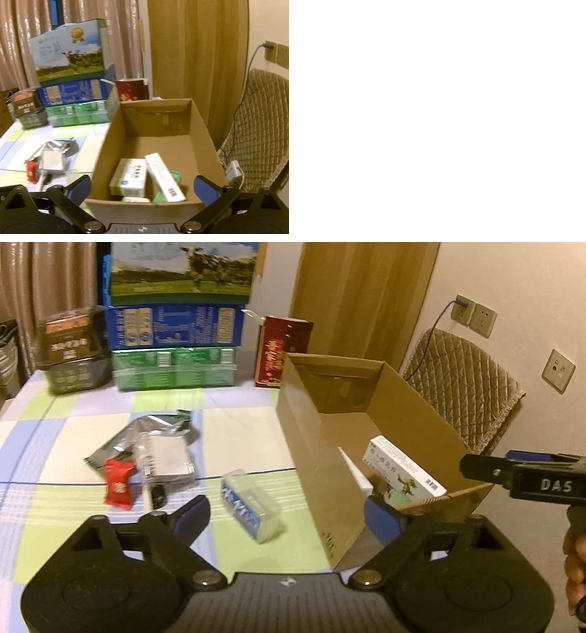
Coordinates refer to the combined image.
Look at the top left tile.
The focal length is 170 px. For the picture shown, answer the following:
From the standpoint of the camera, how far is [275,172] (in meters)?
0.457

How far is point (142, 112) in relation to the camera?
49.6cm

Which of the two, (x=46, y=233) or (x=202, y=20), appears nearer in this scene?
(x=46, y=233)

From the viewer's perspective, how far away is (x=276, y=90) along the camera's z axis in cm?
49.5

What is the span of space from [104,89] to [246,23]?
2.433ft

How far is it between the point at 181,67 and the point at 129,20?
2.991 feet

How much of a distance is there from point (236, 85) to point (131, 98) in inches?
23.10

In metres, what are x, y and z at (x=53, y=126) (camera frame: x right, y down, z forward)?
(-0.387, 0.033, 0.648)

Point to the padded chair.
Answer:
(274, 124)

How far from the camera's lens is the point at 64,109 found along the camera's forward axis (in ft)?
1.973

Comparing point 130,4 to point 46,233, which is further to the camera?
point 130,4

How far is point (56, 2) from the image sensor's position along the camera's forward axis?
1148mm

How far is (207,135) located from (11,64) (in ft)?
6.319

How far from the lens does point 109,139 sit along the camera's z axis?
14.41 inches

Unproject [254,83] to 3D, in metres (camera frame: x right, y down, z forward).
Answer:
(0.477, -0.162, 0.623)

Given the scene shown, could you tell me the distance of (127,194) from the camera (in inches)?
12.34

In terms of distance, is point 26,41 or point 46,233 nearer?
point 46,233

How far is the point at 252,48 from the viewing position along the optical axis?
66.2cm
